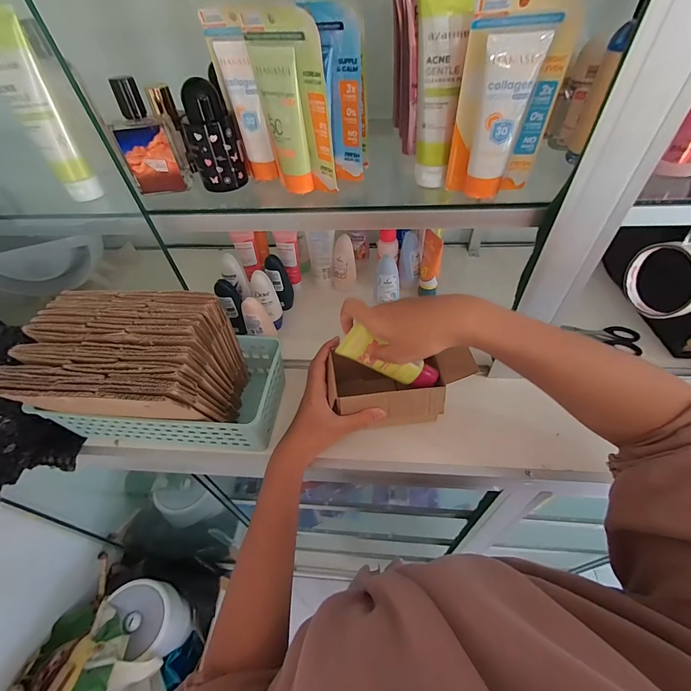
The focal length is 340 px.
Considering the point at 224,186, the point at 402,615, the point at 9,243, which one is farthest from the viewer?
the point at 9,243

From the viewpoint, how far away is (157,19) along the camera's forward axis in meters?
0.481

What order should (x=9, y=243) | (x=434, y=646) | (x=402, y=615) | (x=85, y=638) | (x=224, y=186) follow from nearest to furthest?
(x=434, y=646) → (x=402, y=615) → (x=224, y=186) → (x=9, y=243) → (x=85, y=638)

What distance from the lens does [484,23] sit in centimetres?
25.6

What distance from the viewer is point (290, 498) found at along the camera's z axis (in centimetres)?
39.6

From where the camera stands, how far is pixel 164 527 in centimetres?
107.6

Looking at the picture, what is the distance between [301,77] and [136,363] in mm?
312

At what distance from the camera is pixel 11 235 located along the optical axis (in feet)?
1.988

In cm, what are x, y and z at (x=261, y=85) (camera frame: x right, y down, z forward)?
(-7.6, -23.6, 30.9)

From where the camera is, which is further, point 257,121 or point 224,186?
point 224,186

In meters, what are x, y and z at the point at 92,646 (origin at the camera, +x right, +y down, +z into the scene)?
(-0.581, 0.690, 0.783)

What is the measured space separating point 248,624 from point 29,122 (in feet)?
1.791

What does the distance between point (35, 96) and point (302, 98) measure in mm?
264

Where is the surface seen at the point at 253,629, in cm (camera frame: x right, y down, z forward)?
(-9.1, 28.1, 33.7)

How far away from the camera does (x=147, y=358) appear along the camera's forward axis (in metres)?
0.353

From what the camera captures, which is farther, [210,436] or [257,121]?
[210,436]

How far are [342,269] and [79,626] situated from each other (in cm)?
114.4

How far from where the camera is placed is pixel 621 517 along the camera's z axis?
11.37 inches

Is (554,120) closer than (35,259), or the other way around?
(554,120)

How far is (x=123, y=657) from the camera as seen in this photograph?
0.762 metres

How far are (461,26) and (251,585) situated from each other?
0.552 meters

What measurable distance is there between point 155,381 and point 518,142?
0.415 metres

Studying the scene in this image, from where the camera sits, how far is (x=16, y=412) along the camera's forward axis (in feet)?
1.349
